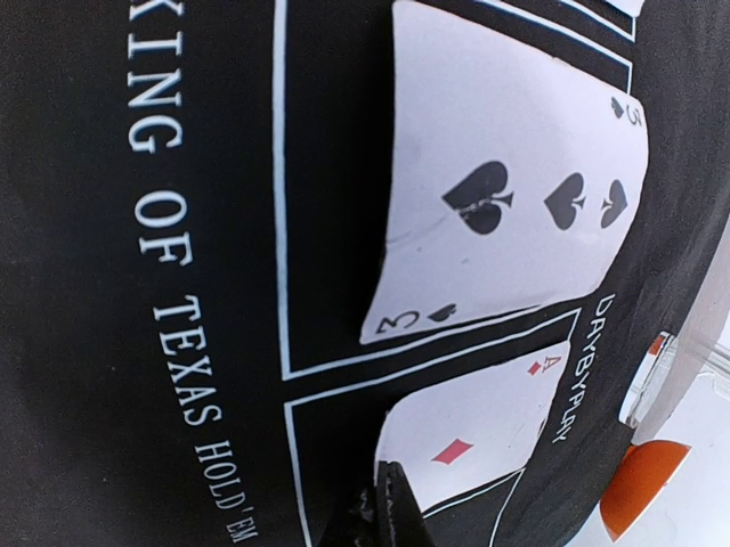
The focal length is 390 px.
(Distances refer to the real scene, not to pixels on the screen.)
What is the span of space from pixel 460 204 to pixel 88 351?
0.065 m

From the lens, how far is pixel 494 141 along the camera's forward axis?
0.209 feet

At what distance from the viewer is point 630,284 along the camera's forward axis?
0.123m

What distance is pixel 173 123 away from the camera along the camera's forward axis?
1.69 inches

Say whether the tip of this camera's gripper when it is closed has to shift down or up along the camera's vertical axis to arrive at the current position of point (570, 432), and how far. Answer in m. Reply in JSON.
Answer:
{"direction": "down", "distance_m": 0.020}

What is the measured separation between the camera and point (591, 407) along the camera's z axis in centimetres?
15.2

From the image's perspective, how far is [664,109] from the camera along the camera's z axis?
0.306 ft

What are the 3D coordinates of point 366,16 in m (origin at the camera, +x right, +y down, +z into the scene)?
(0.000, -0.037, 0.048)

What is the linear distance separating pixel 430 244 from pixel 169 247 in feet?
0.137

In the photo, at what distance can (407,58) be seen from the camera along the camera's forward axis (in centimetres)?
5.2

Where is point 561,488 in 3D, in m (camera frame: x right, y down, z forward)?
(0.113, 0.128, 0.184)

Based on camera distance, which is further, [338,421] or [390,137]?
[338,421]

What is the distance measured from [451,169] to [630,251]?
9.2cm

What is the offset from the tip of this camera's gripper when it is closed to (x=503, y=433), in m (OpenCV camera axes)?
(0.042, -0.001, 0.023)

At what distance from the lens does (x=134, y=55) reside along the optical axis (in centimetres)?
3.7

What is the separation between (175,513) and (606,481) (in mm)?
303

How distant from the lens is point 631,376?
6.55 inches

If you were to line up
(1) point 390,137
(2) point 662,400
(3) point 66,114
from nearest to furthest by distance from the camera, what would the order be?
1. (3) point 66,114
2. (1) point 390,137
3. (2) point 662,400

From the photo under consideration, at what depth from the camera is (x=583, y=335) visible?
11.9 cm

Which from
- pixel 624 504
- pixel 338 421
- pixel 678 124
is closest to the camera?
pixel 338 421

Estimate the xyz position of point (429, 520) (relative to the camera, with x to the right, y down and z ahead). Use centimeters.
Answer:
(2.1, 9.0, 11.9)

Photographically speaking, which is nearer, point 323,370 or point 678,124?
point 323,370

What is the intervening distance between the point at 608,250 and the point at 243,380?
0.100m

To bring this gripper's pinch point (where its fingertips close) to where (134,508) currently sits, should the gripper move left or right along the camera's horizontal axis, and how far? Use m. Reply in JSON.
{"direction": "left", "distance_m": 0.052}

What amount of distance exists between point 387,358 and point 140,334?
4.7 cm

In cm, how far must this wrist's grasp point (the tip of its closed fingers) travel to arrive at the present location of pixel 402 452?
1.0

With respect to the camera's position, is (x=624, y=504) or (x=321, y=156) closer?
(x=321, y=156)
